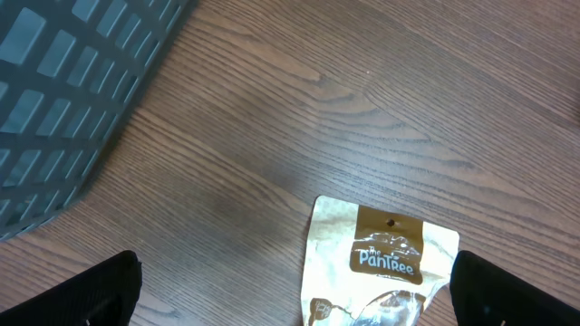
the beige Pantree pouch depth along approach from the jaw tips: 14.4 centimetres
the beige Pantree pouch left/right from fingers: 8.8 centimetres to the right
